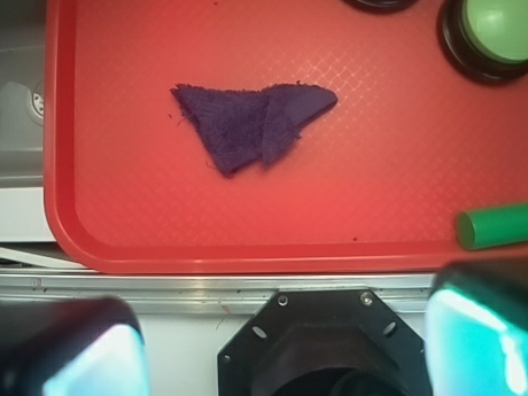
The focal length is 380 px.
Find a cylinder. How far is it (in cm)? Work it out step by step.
Pixel: (503, 226)
Edge pixels: (502, 206), (507, 245)
Apparent size = √((507 − 502)² + (245 − 206)²) = 39 px
Physical size ≈ 2.8 cm
Depth = focal length × physical size ÷ apparent size = 380 × 2.8 ÷ 39 = 27.3 cm
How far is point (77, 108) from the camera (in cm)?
29.0
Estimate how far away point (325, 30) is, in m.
0.295
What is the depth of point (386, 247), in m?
0.285
